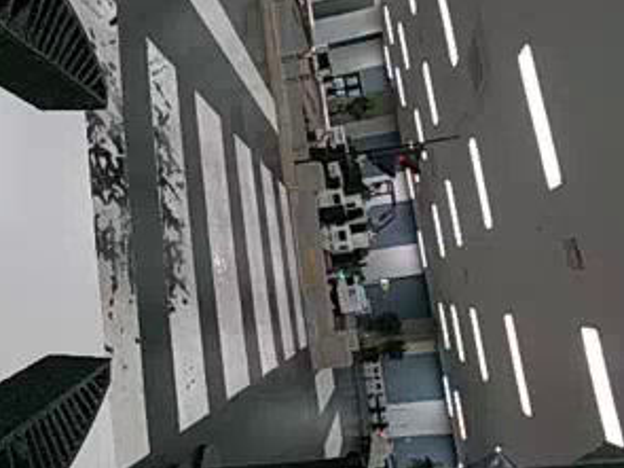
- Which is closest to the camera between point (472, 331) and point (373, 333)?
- Point (472, 331)
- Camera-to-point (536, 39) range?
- About 3.93 m
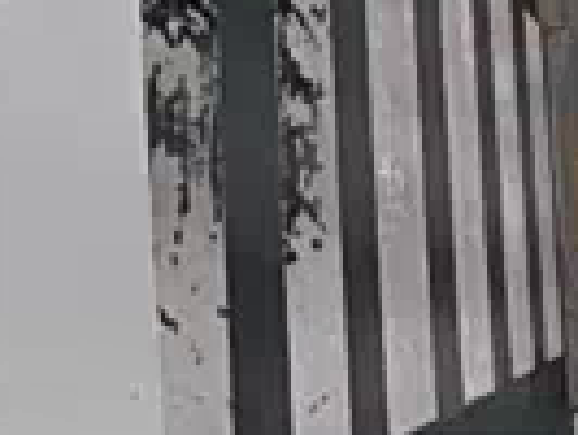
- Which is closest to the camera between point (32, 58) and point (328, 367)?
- Point (32, 58)
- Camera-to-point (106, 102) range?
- About 0.69 m
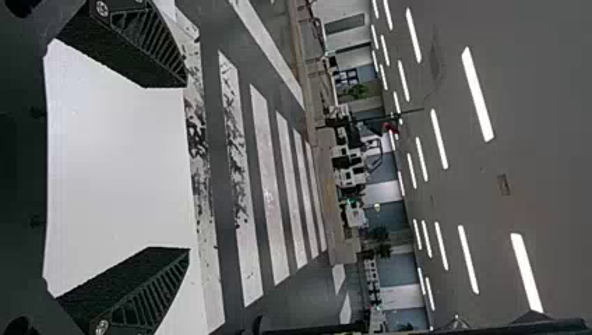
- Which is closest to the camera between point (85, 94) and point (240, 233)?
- Point (85, 94)
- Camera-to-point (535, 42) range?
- About 2.57 m
